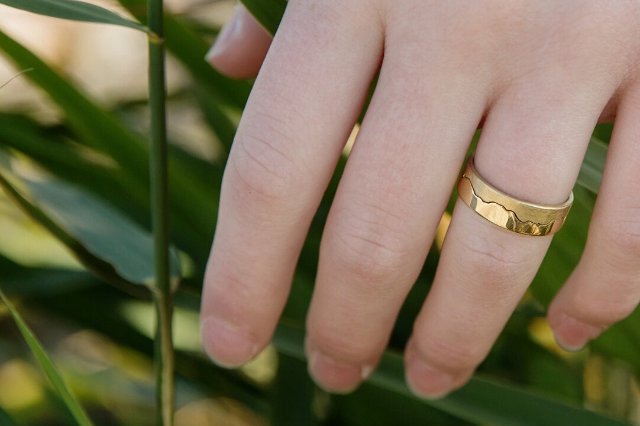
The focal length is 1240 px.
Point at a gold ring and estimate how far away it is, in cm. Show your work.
Position in the image: (509, 206)
Endpoints: (459, 185), (560, 227)
Size in the image = sqrt((560 - 459)^2 + (227 - 185)^2) = 109 px
True size: about 2.0 cm
Distance from the camera = focal length * true size / size in the image = 1240 * 2.0 / 109 = 22.8 cm
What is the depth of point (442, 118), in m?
0.223
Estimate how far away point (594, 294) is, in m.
0.245
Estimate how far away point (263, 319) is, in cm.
25.0
